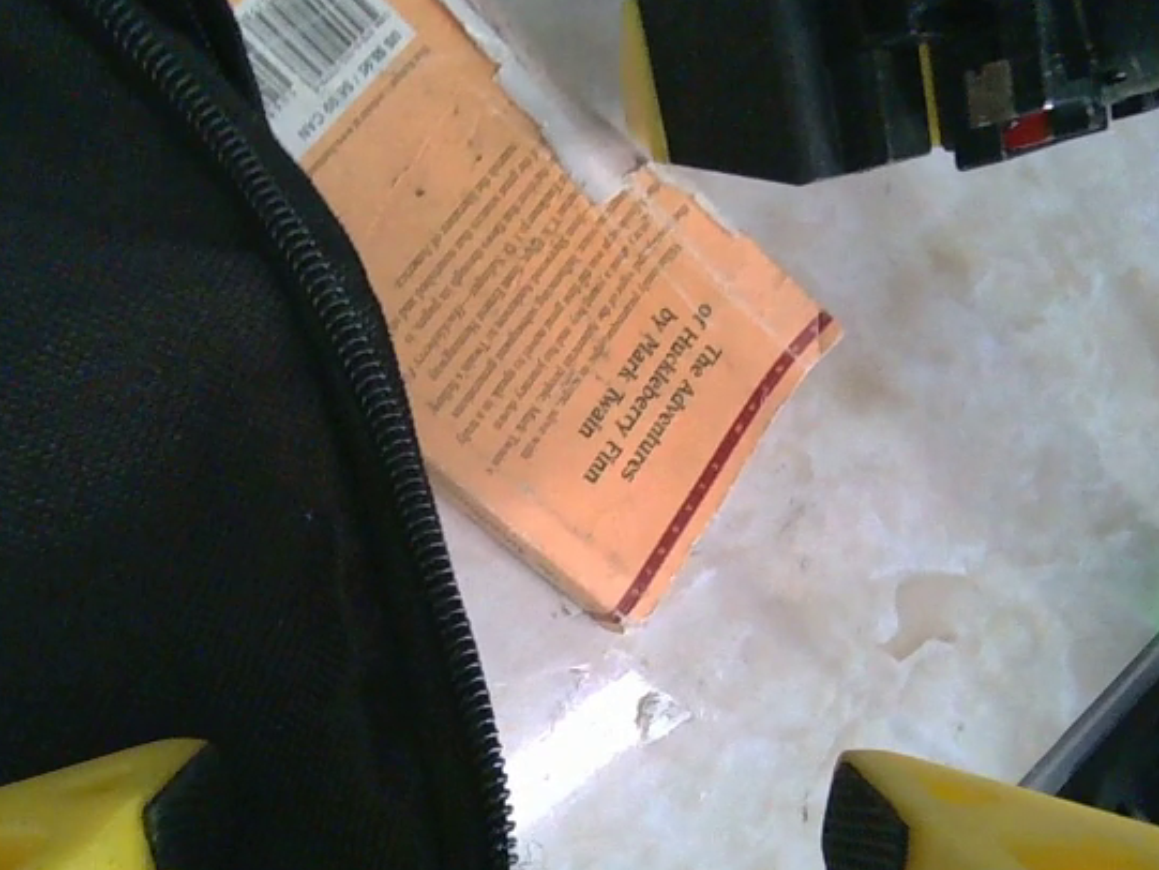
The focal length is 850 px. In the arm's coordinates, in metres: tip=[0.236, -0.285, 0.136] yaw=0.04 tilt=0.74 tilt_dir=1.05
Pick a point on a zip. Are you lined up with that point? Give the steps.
Zip: at (354, 333)
Spot straight below the gripper: (511, 781)
Error right in the picture ≈ -0.020 m
Error up in the picture ≈ 0.052 m
Picture right, in the arm's axes = (cos(yaw), sin(yaw)) = (cos(0.04), sin(0.04)) = (0.999, 0.040)
Picture up, in the arm's axes = (-sin(yaw), cos(yaw)) = (-0.040, 0.999)
Move = error right × picture right + error up × picture up = -0.020 × (0.999, 0.040) + 0.052 × (-0.040, 0.999) = (-0.022, 0.051) m
Target = tip + move = (0.236, -0.285) + (-0.022, 0.051) = (0.214, -0.234) m
Length of the move = √((-0.022)² + 0.051²) = 0.056 m
Lined up (within 0.02 m)? 0.056 ≥ 0.02, so no
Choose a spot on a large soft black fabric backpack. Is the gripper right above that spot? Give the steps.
Large soft black fabric backpack: at (144, 521)
Spot straight below the gripper: (511, 781)
Error right in the picture ≈ -0.041 m
Error up in the picture ≈ 0.030 m
Picture right, in the arm's axes = (cos(yaw), sin(yaw)) = (cos(0.04), sin(0.04)) = (0.999, 0.040)
Picture up, in the arm's axes = (-sin(yaw), cos(yaw)) = (-0.040, 0.999)
Move = error right × picture right + error up × picture up = -0.041 × (0.999, 0.040) + 0.030 × (-0.040, 0.999) = (-0.042, 0.028) m
Target = tip + move = (0.236, -0.285) + (-0.042, 0.028) = (0.194, -0.257) m
Length of the move = √((-0.042)² + 0.028²) = 0.050 m
Lined up (within 0.02 m)? 0.050 ≥ 0.02, so no
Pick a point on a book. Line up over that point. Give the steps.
Book: at (603, 354)
Spot straight below the gripper: (511, 781)
Error right in the picture ≈ 0.068 m
Error up in the picture ≈ 0.085 m
Picture right, in the arm's axes = (cos(yaw), sin(yaw)) = (cos(0.04), sin(0.04)) = (0.999, 0.040)
Picture up, in the arm's axes = (-sin(yaw), cos(yaw)) = (-0.040, 0.999)
Move = error right × picture right + error up × picture up = 0.068 × (0.999, 0.040) + 0.085 × (-0.040, 0.999) = (0.065, 0.088) m
Target = tip + move = (0.236, -0.285) + (0.065, 0.088) = (0.301, -0.197) m
Length of the move = √(0.065² + 0.088²) = 0.109 m
Lined up before the move (within 0.02 m)? 0.109 ≥ 0.02, so no
